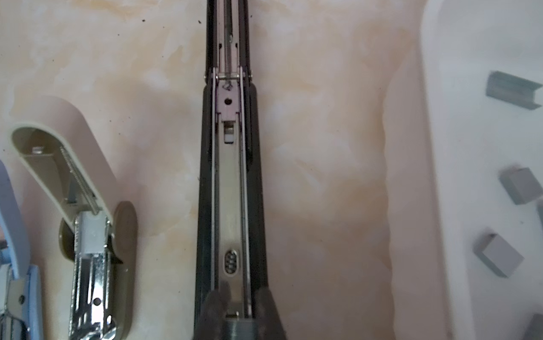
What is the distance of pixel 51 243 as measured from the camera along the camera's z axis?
5.71 inches

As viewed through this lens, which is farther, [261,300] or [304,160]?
[304,160]

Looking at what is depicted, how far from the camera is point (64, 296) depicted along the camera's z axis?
140 mm

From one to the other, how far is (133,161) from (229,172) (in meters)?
0.065

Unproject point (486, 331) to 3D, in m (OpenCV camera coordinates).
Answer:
(0.097, 0.068, 0.152)

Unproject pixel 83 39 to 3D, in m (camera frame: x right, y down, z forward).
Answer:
(-0.126, -0.082, 0.171)

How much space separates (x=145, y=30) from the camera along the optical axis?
17.5cm

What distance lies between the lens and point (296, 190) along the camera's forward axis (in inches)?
6.35

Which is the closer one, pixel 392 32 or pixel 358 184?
pixel 358 184

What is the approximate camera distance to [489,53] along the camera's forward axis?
173mm

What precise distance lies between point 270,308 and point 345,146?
10.4 centimetres

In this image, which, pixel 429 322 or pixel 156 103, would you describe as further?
pixel 156 103

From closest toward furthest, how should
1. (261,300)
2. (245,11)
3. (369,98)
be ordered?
(261,300)
(245,11)
(369,98)

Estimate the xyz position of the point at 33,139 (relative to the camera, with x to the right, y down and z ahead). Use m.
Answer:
(-0.084, -0.010, 0.090)

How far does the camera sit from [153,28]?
176 mm

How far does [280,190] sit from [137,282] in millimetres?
86

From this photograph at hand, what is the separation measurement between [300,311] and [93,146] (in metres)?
0.120

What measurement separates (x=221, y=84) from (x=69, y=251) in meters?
0.104

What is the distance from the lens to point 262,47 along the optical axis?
0.587 feet

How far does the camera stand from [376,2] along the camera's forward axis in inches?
7.56

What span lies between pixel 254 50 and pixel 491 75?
139 millimetres

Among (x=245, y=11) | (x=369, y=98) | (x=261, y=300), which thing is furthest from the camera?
(x=369, y=98)

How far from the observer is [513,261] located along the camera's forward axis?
155 millimetres
